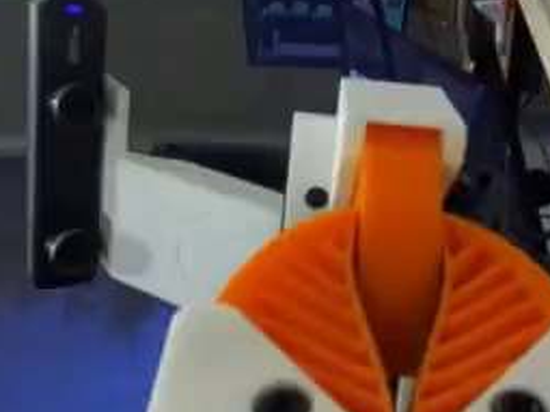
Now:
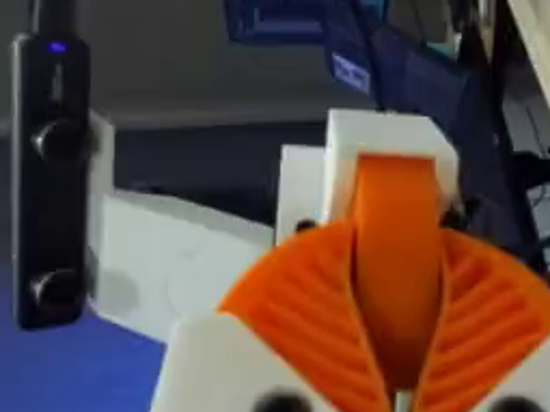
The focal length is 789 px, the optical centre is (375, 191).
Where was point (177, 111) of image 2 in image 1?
[194, 135]
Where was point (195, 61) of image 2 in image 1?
[213, 87]
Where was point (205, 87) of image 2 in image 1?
[223, 113]
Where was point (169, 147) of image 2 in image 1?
hidden
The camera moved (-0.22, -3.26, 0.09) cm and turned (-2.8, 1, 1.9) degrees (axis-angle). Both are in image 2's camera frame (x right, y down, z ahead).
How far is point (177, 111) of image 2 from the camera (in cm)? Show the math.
Same point in image 1: (194, 135)
Lens distortion: small
With the camera's turn undone = (194, 135) rotated by (2.8, -1, -1.9) degrees = (176, 102)
Shift in y = 102 − 111 = -9 px, too small to triangulate
Depth ≈ 296.8 cm
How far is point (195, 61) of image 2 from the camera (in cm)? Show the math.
Same point in image 1: (213, 87)
Lens distortion: small
With the camera's turn undone = (213, 87) rotated by (2.8, -1, -1.9) degrees = (193, 53)
Shift in y = 53 − 61 = -8 px, too small to triangulate
Depth ≈ 288.2 cm
